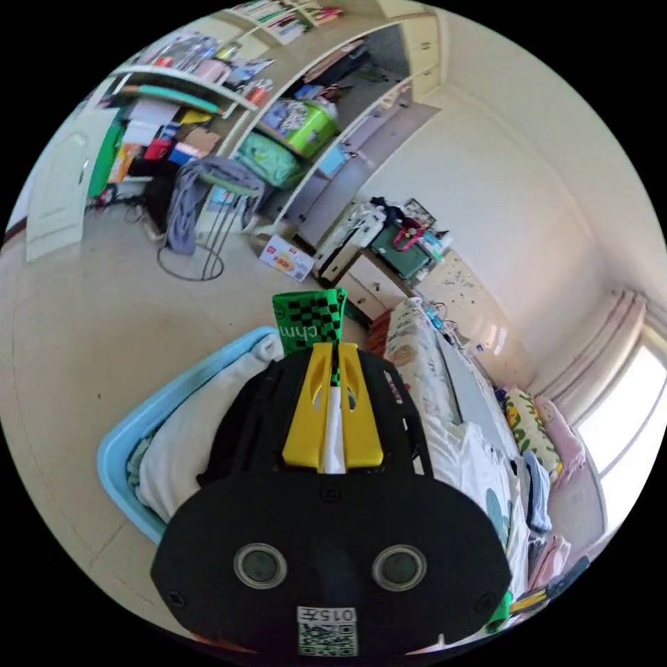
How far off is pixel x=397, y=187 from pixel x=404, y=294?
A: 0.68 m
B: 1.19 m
B: 1.19 m
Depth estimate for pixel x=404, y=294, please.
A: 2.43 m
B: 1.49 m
B: 1.49 m
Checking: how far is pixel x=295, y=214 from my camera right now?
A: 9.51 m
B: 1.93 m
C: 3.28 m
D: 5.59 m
B: 1.93 m
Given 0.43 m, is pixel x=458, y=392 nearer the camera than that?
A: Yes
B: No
B: No
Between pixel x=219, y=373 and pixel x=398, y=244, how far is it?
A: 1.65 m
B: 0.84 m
A: 1.65 m
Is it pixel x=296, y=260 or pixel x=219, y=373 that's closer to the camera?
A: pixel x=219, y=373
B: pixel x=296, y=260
A: pixel x=219, y=373
